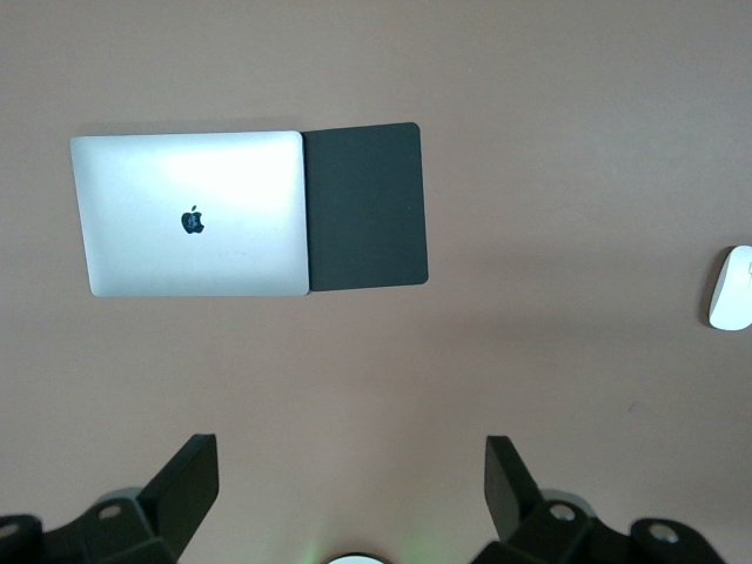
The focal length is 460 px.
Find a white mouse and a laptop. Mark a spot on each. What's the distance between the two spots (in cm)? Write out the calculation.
White mouse: pixel (732, 296), depth ≈ 58.4 cm
Laptop: pixel (192, 214), depth ≈ 59.3 cm
Offset in the image plane ≈ 71.0 cm
Depth offset = 59.3 - 58.4 = 0.9 cm
Total distance = √(offset in the image plane² + depth offset²) = √(71.0² + 0.9²) = 71.0 cm
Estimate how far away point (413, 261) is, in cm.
60.7
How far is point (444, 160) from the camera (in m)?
0.581
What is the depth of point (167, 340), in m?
0.638
